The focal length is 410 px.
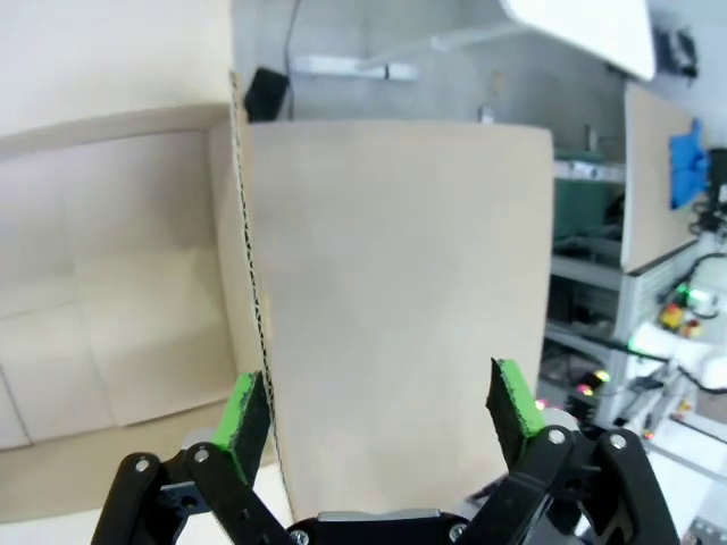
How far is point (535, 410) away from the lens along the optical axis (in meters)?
0.107

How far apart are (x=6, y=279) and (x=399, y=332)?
39.0 cm

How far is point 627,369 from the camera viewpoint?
1.238 m

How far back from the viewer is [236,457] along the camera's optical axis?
0.344ft

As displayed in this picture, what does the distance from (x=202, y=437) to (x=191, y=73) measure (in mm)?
194

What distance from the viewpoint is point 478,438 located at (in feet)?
1.933

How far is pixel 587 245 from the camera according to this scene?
175.5 cm

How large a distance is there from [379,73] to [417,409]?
1176mm

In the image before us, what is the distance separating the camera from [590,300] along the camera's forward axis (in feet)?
5.855

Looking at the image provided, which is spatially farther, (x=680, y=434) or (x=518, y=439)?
(x=680, y=434)

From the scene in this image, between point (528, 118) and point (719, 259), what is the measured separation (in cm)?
132.6

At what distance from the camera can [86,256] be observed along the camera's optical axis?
26.9 cm

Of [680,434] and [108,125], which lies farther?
[680,434]

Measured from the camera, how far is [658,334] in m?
1.185

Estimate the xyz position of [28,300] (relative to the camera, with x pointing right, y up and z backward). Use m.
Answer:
(-0.263, -0.015, -0.249)

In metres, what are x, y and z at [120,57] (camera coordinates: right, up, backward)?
(-0.135, 0.125, -0.178)

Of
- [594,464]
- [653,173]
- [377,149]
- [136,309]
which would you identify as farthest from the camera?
[653,173]

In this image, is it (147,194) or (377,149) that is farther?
(377,149)

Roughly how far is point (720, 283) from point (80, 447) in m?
2.353

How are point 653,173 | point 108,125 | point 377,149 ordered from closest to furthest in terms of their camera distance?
point 108,125 < point 377,149 < point 653,173

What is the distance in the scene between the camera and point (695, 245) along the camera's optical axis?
1.536 metres

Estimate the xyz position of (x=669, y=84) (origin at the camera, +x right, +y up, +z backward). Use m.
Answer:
(1.911, 1.236, -1.878)

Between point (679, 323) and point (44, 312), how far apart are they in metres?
1.846
